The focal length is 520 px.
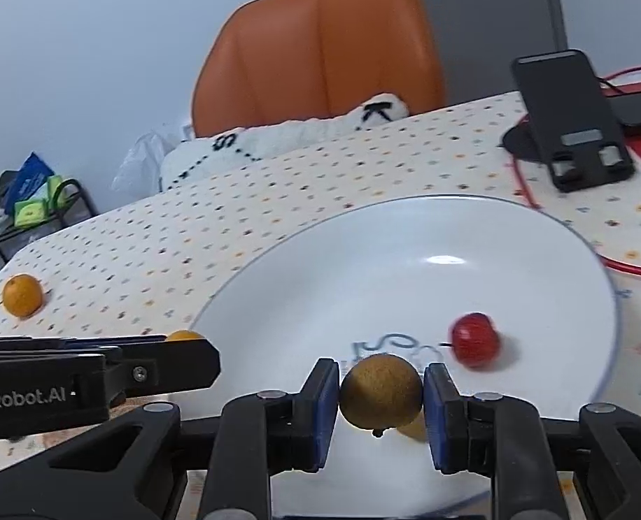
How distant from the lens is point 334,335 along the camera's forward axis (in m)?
0.281

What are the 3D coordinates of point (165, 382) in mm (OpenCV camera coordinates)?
(-53, 41, 169)

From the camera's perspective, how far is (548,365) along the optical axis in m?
0.203

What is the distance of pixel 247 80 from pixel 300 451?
872 millimetres

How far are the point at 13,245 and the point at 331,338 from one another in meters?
2.131

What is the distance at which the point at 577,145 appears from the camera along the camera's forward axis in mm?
330

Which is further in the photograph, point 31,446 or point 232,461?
point 31,446

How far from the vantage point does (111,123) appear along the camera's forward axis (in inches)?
70.93

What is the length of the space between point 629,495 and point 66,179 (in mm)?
2178

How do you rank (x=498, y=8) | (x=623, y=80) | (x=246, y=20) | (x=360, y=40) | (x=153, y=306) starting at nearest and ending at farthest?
(x=153, y=306)
(x=623, y=80)
(x=360, y=40)
(x=246, y=20)
(x=498, y=8)

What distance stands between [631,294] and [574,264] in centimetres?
4.4

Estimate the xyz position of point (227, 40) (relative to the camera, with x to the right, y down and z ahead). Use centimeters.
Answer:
(-17.5, -39.2, 87.8)

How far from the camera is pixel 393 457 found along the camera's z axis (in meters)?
0.205

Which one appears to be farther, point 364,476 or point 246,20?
point 246,20

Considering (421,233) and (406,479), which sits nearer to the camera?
(406,479)

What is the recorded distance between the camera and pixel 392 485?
193mm

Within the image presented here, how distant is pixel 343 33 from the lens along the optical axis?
0.782 m

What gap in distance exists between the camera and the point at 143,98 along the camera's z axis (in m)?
1.752

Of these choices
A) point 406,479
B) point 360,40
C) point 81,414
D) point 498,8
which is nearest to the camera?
point 81,414

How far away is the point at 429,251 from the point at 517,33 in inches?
62.80

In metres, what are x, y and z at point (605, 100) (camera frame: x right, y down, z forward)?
(0.209, -0.119, 0.333)

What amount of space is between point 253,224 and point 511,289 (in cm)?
25.0

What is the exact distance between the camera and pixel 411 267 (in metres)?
0.293
